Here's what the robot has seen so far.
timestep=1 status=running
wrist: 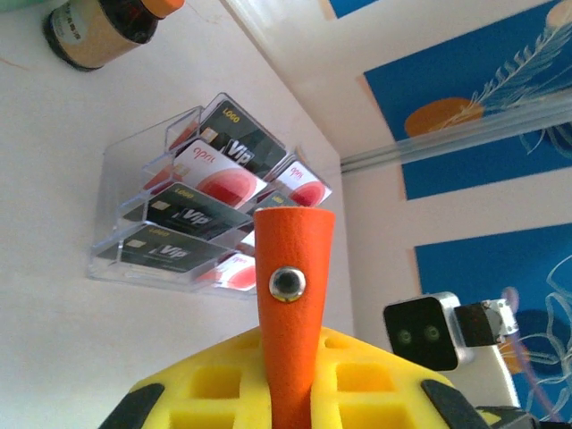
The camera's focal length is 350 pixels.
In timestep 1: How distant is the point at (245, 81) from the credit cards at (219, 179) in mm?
286 mm
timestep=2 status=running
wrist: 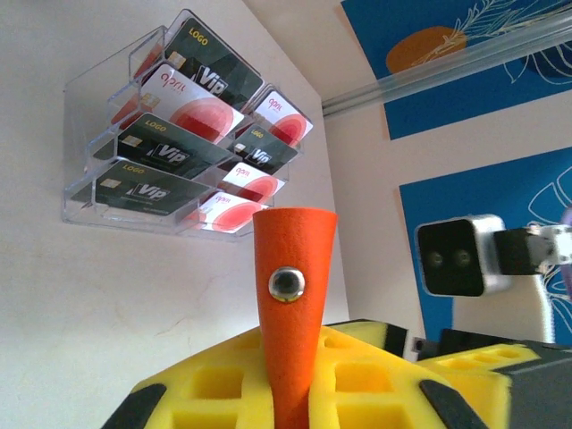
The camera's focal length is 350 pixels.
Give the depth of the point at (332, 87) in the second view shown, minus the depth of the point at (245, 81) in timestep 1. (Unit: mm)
311 mm
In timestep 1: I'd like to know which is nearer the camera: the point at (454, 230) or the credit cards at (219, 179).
the credit cards at (219, 179)
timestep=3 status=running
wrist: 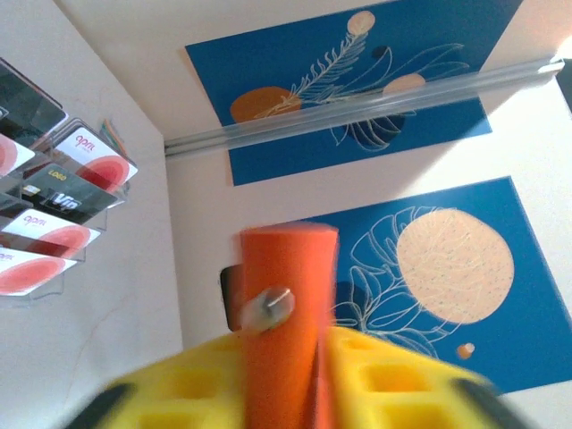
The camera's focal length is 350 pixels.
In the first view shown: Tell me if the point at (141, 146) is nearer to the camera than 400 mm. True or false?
true
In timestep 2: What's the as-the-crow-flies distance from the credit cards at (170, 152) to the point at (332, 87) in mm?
638 mm
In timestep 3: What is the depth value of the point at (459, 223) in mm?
759 mm
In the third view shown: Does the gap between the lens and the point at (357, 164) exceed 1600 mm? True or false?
false
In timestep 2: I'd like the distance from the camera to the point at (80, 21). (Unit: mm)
272 mm
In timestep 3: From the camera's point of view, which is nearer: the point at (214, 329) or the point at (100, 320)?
the point at (100, 320)
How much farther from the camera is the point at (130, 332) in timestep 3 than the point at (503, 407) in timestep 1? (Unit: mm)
301 mm
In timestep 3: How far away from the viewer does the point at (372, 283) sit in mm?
730 mm
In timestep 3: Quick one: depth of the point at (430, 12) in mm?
633 mm
